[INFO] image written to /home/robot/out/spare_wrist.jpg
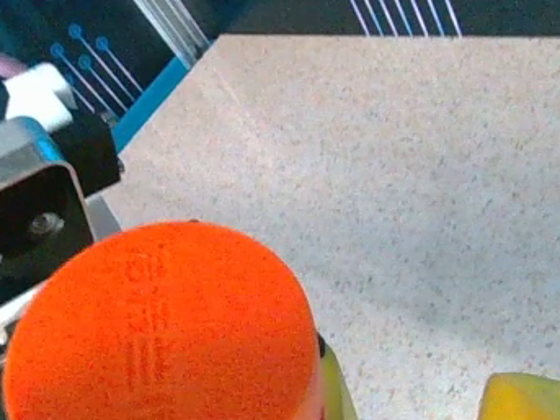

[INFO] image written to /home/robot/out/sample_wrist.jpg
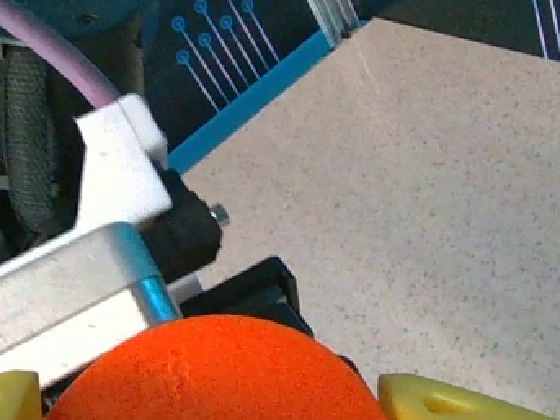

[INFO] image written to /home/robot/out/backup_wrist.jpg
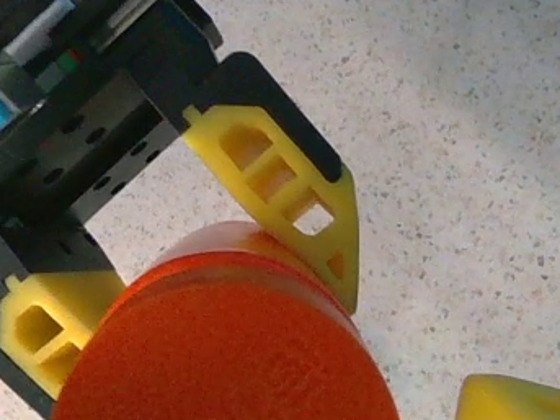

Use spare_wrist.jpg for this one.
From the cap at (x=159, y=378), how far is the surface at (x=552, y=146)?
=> approx. 46.9 cm
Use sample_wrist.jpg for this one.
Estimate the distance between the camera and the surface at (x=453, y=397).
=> approx. 8.5 cm
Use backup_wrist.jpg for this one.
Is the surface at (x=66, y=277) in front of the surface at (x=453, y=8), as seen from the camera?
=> yes
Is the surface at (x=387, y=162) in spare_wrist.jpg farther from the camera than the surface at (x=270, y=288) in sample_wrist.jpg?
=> yes
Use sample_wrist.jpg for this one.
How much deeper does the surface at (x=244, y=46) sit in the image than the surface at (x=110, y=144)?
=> approx. 69.8 cm
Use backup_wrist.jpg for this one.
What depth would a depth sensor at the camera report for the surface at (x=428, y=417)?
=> approx. 33.6 cm
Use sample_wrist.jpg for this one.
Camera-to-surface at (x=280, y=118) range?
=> approx. 77.7 cm
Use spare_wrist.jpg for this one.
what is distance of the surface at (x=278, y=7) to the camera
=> approx. 76.2 cm
